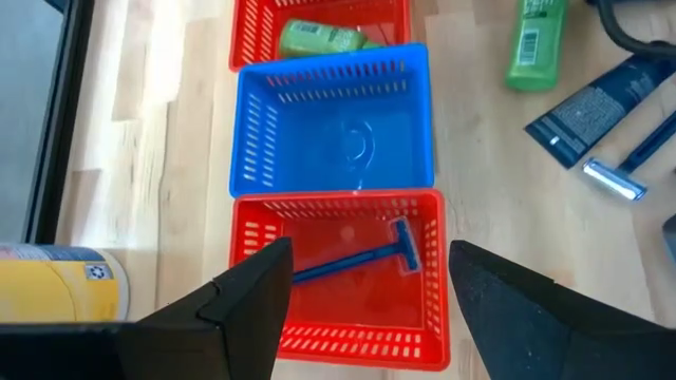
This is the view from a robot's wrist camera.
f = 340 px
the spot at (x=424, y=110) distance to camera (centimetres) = 24.1
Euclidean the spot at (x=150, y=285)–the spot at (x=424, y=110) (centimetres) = 29.8
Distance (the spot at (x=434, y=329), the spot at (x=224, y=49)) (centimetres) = 34.4
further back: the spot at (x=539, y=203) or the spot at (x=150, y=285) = spot at (x=150, y=285)
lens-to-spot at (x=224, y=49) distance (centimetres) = 37.1
